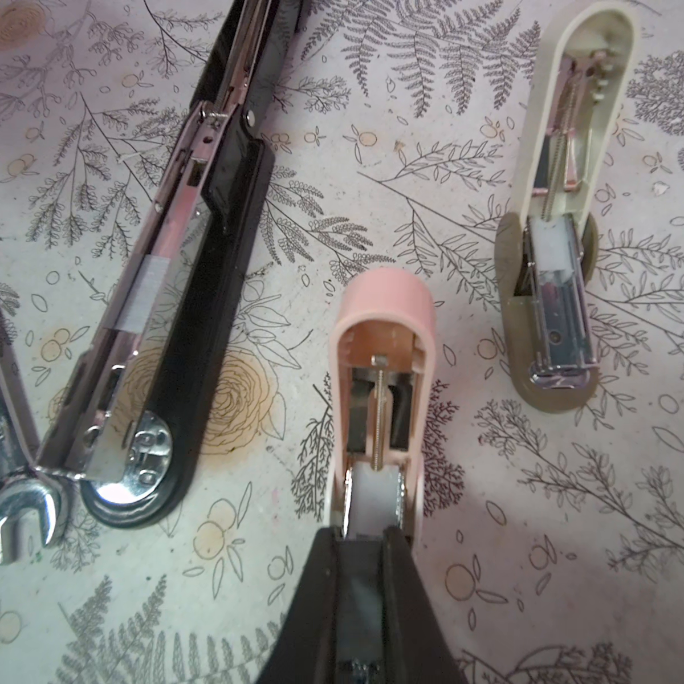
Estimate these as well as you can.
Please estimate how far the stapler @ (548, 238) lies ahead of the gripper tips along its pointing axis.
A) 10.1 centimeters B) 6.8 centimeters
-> B)
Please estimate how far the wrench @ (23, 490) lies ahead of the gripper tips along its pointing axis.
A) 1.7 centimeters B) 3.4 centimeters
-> B)
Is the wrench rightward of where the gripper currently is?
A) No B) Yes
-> A)
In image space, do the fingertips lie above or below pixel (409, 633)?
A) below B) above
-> B)
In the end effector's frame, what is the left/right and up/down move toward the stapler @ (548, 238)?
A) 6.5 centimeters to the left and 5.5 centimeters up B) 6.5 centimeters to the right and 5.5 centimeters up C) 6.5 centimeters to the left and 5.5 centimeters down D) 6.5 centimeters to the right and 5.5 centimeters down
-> B)
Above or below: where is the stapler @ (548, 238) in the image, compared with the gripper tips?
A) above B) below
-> A)
